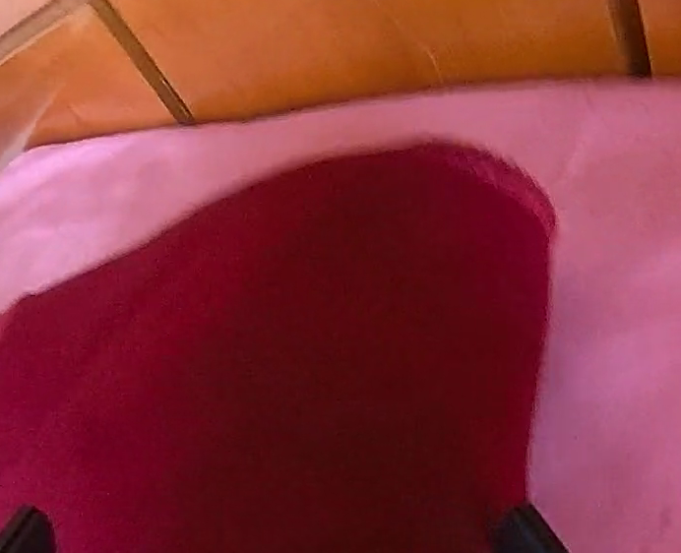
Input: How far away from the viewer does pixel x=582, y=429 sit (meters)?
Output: 0.165 meters
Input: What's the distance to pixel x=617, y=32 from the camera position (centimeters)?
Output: 31.5 centimeters
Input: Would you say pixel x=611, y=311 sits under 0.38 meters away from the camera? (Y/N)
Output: Y
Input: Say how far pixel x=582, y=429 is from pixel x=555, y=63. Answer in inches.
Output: 10.5 inches
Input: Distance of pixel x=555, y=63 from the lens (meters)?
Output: 0.352 meters
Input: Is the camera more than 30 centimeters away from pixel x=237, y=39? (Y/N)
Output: Y
